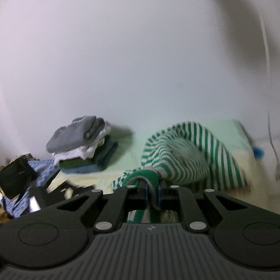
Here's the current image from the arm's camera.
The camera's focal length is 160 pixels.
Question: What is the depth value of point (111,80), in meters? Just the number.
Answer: 0.588

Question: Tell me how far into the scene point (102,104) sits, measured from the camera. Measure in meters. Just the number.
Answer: 0.657

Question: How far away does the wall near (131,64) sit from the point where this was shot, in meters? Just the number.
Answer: 0.534

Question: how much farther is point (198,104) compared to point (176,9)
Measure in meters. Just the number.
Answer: 0.175

